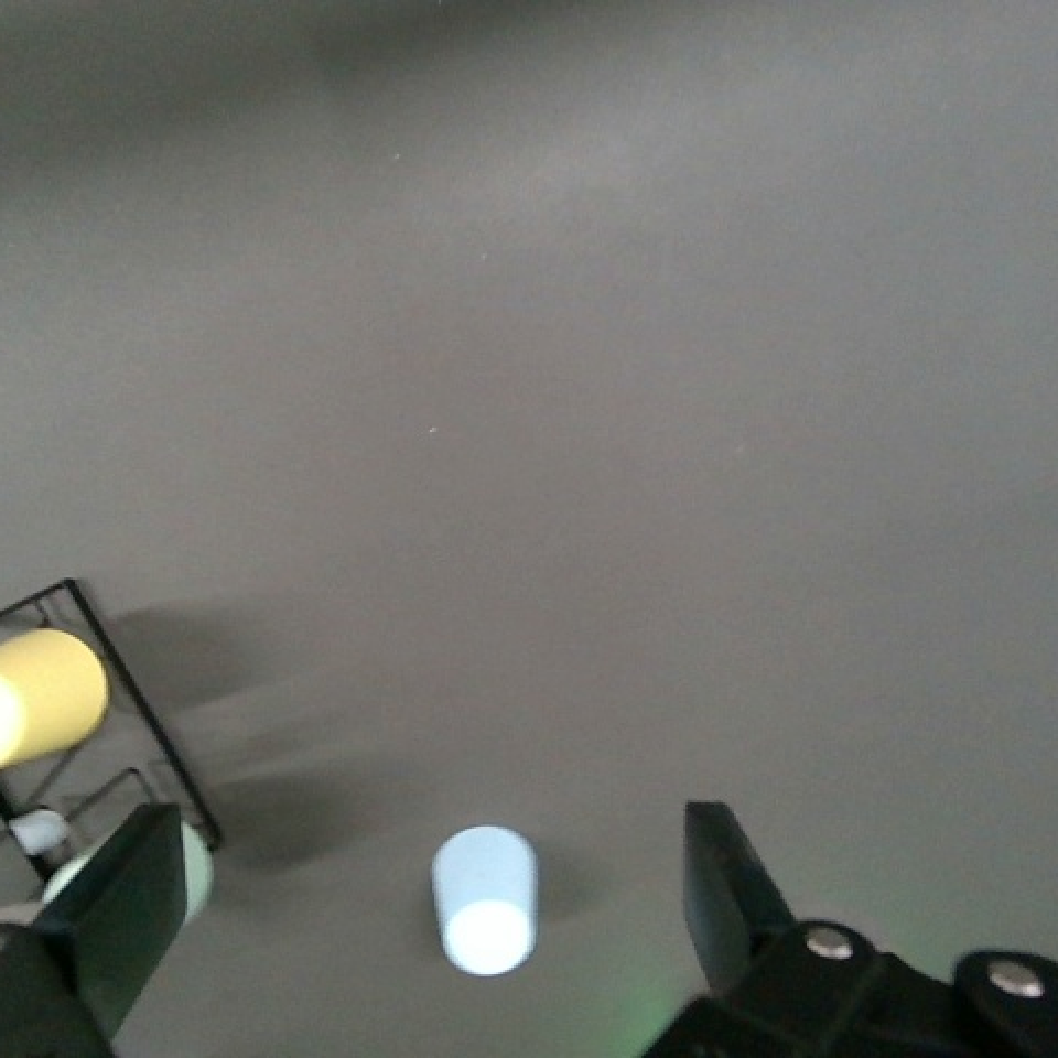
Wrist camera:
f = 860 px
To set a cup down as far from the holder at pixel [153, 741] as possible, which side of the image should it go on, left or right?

right

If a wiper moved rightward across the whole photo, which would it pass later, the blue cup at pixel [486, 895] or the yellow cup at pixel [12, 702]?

the blue cup

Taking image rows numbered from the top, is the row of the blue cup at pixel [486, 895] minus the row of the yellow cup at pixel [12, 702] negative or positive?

positive

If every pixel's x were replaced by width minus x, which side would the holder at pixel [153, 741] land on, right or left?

right

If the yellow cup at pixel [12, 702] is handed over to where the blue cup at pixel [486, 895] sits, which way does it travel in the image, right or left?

right

